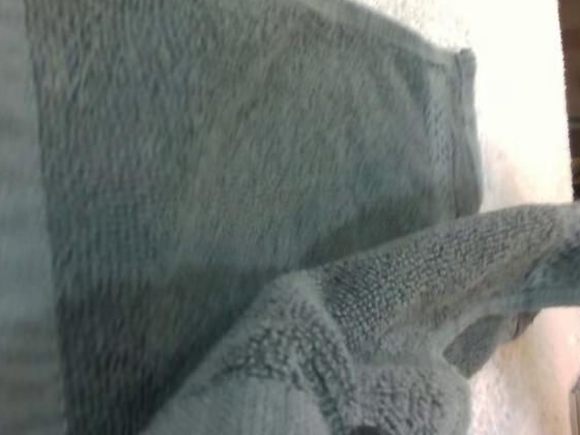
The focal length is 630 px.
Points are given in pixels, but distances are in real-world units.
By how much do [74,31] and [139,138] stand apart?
0.018 metres

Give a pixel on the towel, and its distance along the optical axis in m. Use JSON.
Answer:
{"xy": [248, 178], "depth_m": 0.122}

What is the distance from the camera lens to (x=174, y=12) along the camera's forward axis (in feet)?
0.360

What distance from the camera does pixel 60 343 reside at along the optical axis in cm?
9.3

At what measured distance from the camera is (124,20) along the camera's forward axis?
0.338ft

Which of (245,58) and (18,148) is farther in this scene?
(245,58)

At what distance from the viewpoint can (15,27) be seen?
0.291 feet

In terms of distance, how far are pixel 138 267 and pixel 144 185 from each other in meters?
0.013

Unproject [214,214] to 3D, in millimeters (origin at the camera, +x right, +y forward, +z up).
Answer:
(-14, 114, 0)

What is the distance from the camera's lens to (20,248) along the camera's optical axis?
8.7 cm

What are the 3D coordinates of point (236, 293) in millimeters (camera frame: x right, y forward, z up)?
(-10, 115, -14)

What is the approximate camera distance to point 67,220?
0.306ft

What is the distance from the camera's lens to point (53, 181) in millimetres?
92

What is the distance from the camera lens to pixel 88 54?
3.87 inches

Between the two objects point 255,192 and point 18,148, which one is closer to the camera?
point 18,148

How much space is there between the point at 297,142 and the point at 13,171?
0.063 m
